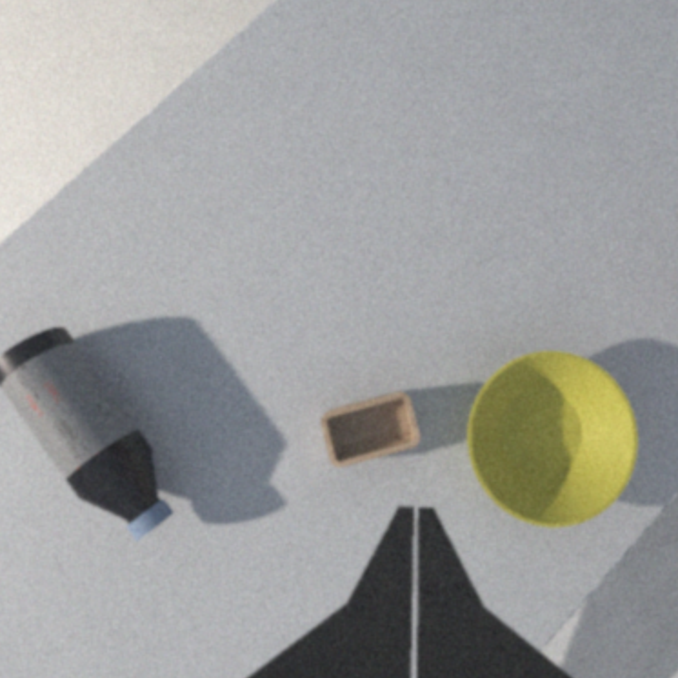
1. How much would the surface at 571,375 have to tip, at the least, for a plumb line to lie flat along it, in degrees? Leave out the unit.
38
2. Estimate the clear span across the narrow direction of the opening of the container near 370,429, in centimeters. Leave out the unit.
3.3
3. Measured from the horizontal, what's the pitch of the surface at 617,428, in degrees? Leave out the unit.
53
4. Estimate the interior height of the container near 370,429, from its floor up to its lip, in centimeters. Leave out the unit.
2.6
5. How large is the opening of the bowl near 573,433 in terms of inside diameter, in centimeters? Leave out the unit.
12.3
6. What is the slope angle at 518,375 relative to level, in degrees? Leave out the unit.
52
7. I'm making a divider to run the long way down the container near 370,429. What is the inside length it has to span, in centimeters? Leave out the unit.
6.1
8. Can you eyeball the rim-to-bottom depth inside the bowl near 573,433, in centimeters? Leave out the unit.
3.6
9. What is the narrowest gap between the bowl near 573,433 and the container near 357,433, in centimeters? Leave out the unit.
3.5
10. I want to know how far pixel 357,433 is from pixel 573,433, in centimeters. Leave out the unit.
17.3
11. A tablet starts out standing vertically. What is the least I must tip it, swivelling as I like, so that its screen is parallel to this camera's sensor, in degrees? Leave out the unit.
86
